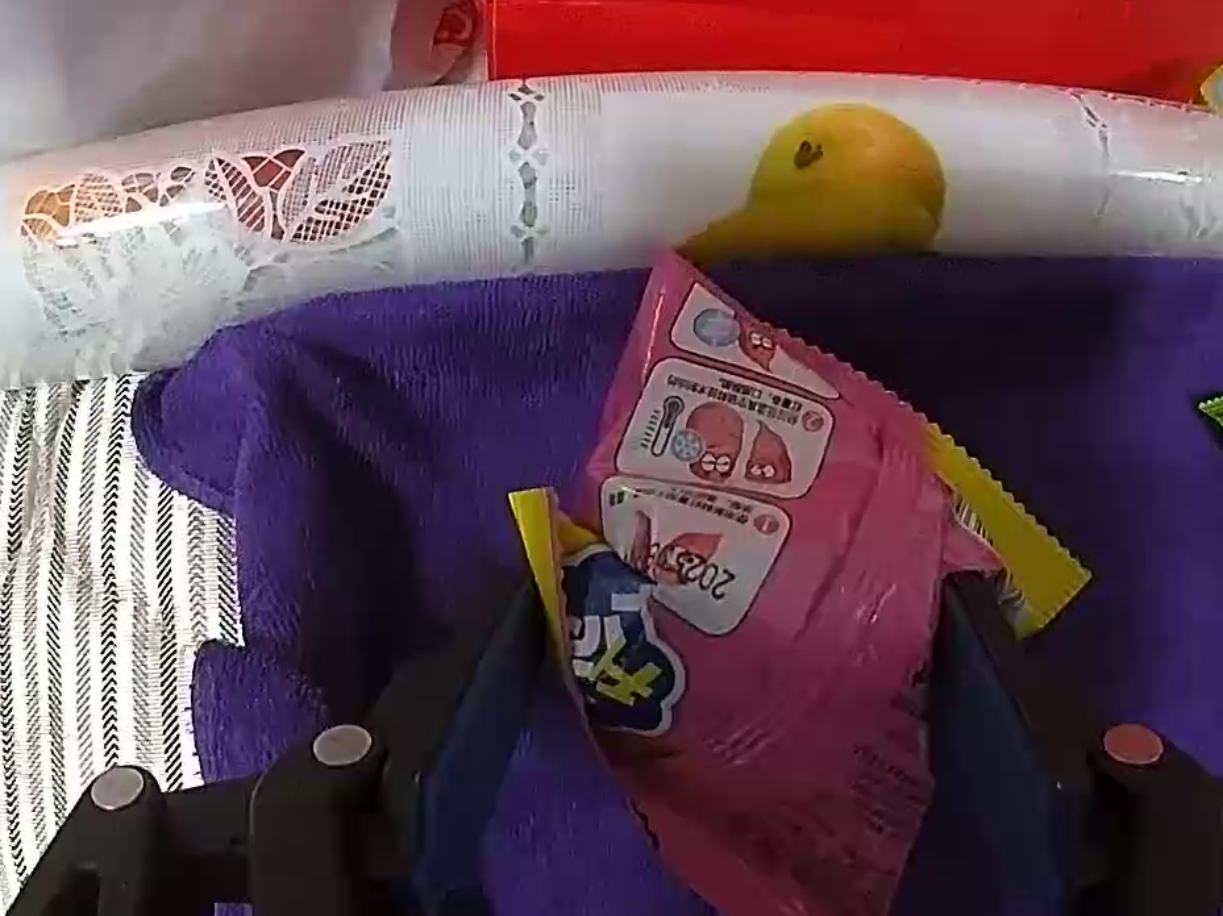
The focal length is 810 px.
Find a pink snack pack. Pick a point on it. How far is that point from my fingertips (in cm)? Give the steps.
Where the fingertips would meet: at (732, 589), depth ≈ 13.1 cm
Pink snack pack: at (752, 608), depth ≈ 10.1 cm
Forward = object depth − fingertip depth = 10.1 − 13.1 = -3.0 cm
Right of the fingertips ≈ 0.3 cm
Down from the fingertips ≈ -0.5 cm
Total distance = √(forward² + right² + down²) = √((-3.0)² + 0.3² + (-0.5)²) = 3.1 cm
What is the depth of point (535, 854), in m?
0.130
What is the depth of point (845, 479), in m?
0.115
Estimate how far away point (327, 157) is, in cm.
12.2
